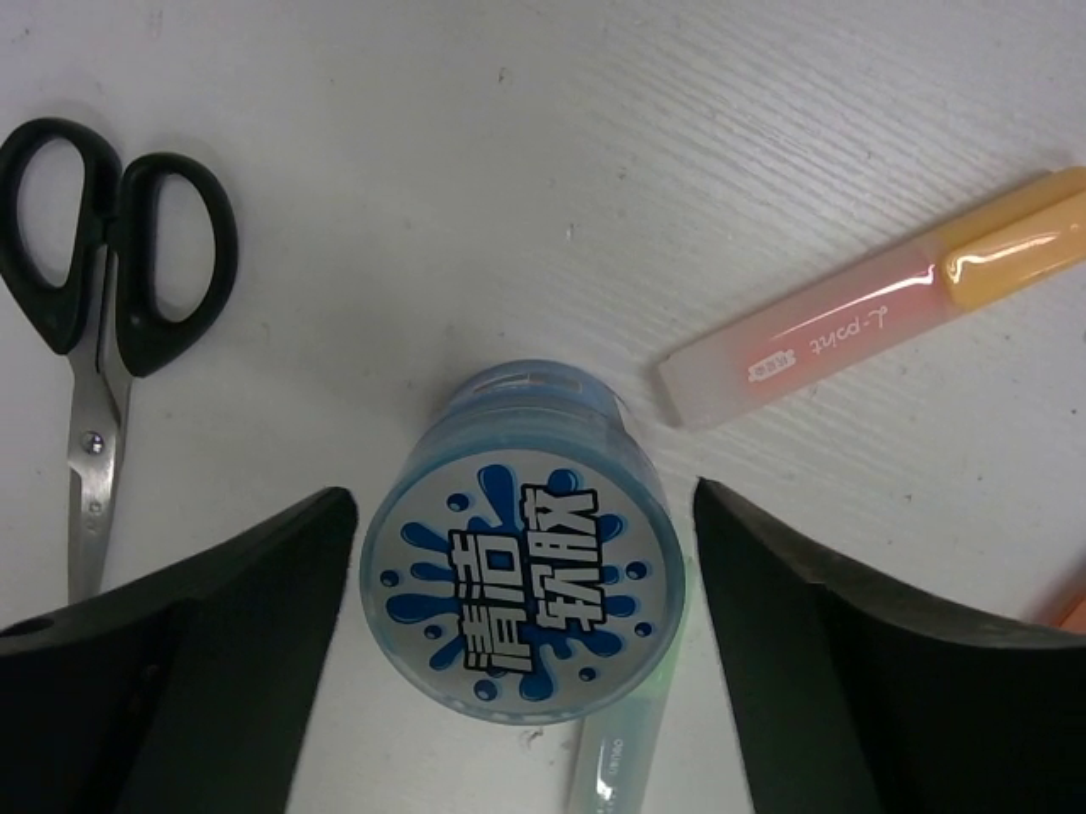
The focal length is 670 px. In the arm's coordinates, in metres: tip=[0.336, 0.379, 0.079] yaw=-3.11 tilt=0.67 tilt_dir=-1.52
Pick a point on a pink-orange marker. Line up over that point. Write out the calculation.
Pink-orange marker: at (990, 253)
Spot straight below the gripper: (522, 498)
Error right in the image ≈ 0.115 m
Error up in the image ≈ 0.052 m
Image right, in the arm's axes = (cos(yaw), sin(yaw)) = (cos(-3.11), sin(-3.11)) = (-1.000, -0.032)
Image up, in the arm's axes = (-sin(yaw), cos(yaw)) = (0.032, -1.000)
Move = error right × image right + error up × image up = 0.115 × (-1.000, -0.032) + 0.052 × (0.032, -1.000) = (-0.113, -0.056) m
New position = tip + move = (0.336, 0.379) + (-0.113, -0.056) = (0.223, 0.323) m
Distance to move = √((-0.113)² + (-0.056)²) = 0.126 m
Lined up before the move (within 0.02 m)? 0.126 ≥ 0.02, so no
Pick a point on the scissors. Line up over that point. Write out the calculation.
Scissors: at (99, 321)
Spot straight below the gripper: (522, 498)
Error right in the image ≈ -0.117 m
Error up in the image ≈ 0.039 m
Image right, in the arm's axes = (cos(yaw), sin(yaw)) = (cos(-3.11), sin(-3.11)) = (-1.000, -0.032)
Image up, in the arm's axes = (-sin(yaw), cos(yaw)) = (0.032, -1.000)
Move = error right × image right + error up × image up = -0.117 × (-1.000, -0.032) + 0.039 × (0.032, -1.000) = (0.118, -0.035) m
New position = tip + move = (0.336, 0.379) + (0.118, -0.035) = (0.454, 0.344) m
Distance to move = √(0.118² + (-0.035)²) = 0.123 m
Lined up before the move (within 0.02 m)? 0.123 ≥ 0.02, so no
